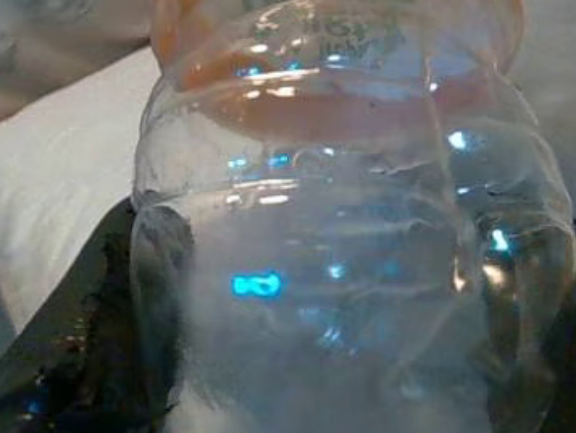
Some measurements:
### Please compute the straight-line distance between point <84, 209> and point <476, 288>. I need it in inches.
19.5in

### point <520, 404> vs point <84, 209>, which is further away
Point <84, 209>

### From the camera, how far is point <347, 325>, in inches?
2.7in

### So how far away from us is point <539, 170> in this picture, in inches?
3.0in

### What's the camera depth reading for point <163, 217>, in inches?
2.9in

